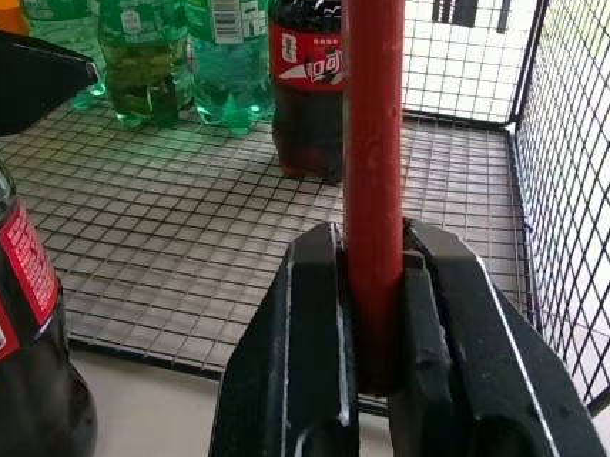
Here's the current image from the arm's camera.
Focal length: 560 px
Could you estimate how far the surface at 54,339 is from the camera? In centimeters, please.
17.6 cm
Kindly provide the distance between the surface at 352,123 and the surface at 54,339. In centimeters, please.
14.4 cm
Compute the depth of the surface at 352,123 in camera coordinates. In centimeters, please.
6.9 cm
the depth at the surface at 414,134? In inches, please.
15.4 in
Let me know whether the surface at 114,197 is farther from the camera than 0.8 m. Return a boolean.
false
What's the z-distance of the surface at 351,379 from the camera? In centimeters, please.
6.2 cm
